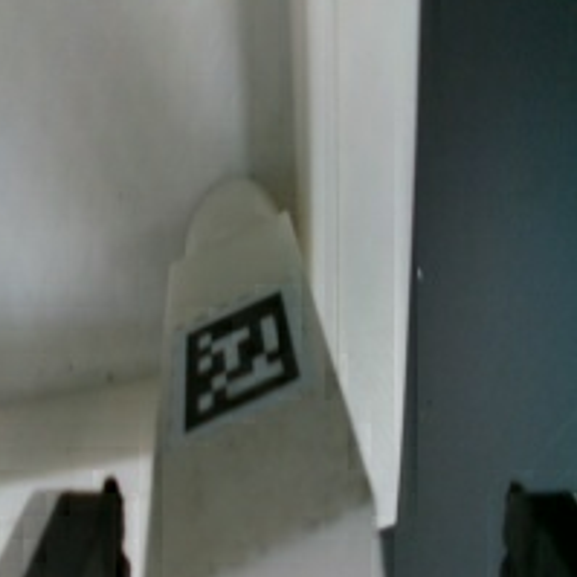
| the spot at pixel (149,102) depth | 5.2 in |
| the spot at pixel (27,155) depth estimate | 5.1 in |
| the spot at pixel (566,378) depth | 7.2 in |
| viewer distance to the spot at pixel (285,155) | 5.6 in |
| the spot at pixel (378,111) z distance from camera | 4.5 in |
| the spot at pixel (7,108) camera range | 4.9 in |
